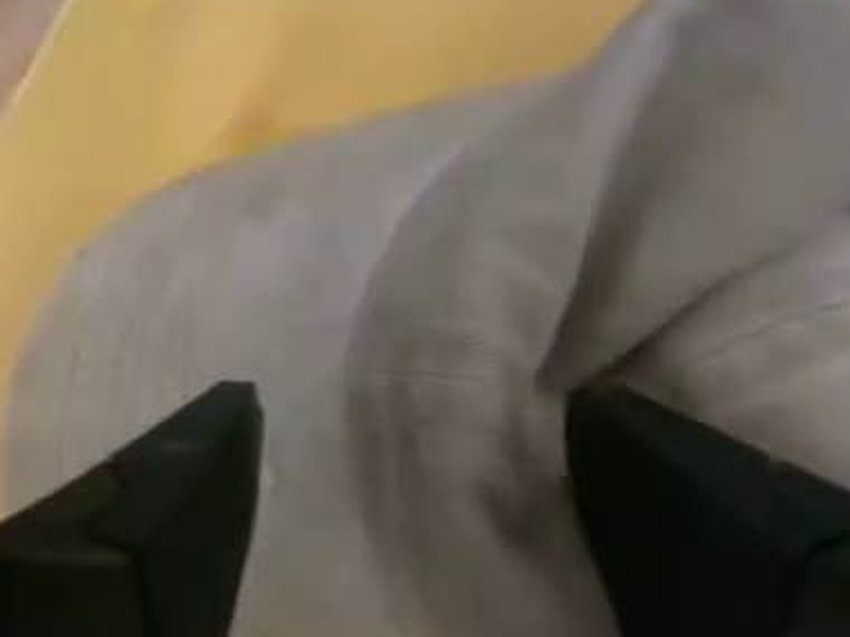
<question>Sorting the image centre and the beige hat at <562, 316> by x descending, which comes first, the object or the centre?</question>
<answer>the object</answer>
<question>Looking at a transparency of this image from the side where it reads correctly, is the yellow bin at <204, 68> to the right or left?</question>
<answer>left</answer>
